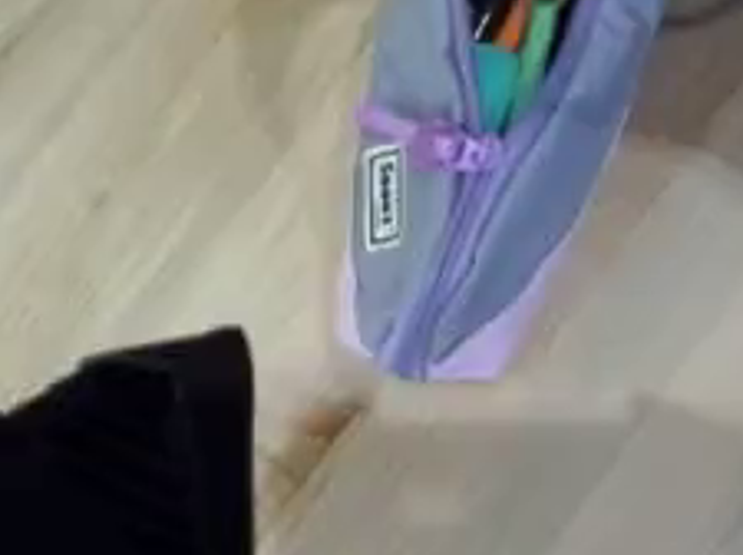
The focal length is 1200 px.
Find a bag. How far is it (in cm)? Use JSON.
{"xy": [470, 186], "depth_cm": 40.6}
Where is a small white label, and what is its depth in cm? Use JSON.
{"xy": [381, 160], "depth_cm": 45.2}
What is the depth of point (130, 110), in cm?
53.6
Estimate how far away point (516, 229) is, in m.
0.427
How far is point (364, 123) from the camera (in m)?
0.463
